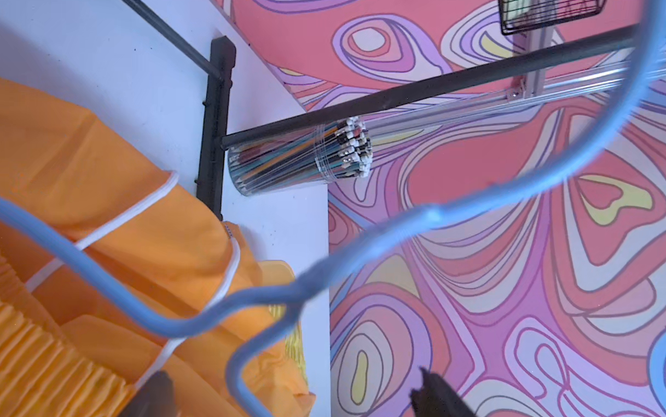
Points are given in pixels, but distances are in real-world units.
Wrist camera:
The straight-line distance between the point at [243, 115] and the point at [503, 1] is 35.4 cm.
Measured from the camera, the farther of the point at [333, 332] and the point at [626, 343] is the point at [333, 332].
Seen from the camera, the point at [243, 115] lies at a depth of 54.5 cm.
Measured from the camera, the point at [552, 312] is 69.6 cm away.
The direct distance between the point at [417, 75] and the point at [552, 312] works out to 47.0 cm.
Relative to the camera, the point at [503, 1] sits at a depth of 37.0 cm.
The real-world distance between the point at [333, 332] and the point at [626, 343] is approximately 49.6 cm.
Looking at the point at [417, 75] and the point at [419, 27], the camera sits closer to the point at [419, 27].
